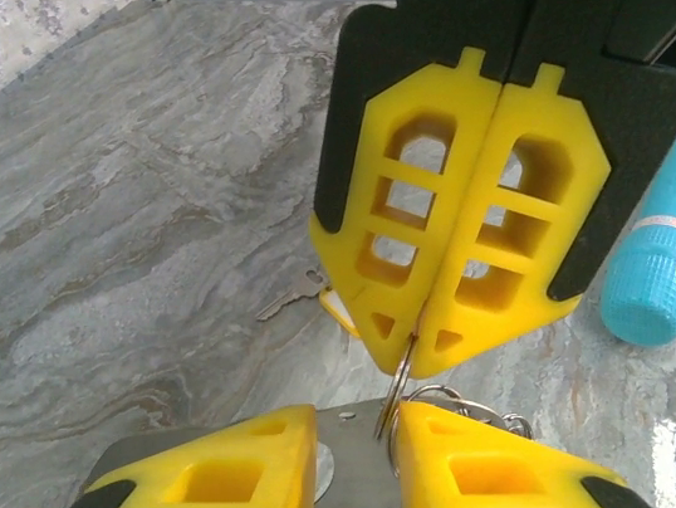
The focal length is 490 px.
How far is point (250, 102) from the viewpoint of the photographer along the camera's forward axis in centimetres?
49.2

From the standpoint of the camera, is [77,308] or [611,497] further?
[77,308]

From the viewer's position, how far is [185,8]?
0.683 meters

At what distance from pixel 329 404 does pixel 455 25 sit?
0.234 meters

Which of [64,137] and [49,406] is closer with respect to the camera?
[49,406]

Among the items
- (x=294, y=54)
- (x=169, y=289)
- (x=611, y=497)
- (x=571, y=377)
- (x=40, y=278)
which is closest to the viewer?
(x=611, y=497)

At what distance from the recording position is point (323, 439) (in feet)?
0.850

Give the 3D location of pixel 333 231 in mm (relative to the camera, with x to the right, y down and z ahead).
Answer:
(-1, -4, 90)

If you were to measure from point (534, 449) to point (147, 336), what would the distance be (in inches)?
11.61

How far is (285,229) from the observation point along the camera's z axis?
0.368 metres

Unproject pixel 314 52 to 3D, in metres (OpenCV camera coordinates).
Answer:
(-0.026, -0.223, 0.541)

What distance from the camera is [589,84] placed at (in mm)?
70

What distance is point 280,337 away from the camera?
1.004 ft

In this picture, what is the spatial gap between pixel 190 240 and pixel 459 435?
1.077 ft

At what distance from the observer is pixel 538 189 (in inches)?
3.38

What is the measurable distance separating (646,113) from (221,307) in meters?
0.291

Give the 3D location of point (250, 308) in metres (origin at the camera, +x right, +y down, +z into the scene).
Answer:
(-0.057, 0.036, 0.324)

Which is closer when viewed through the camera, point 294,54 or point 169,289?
point 169,289

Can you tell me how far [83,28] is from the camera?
2.290ft

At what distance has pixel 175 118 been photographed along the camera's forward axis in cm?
49.2

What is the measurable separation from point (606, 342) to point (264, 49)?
0.470 meters

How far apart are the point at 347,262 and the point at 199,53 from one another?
570 mm

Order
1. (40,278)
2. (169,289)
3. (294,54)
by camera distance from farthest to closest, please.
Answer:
(294,54) → (40,278) → (169,289)
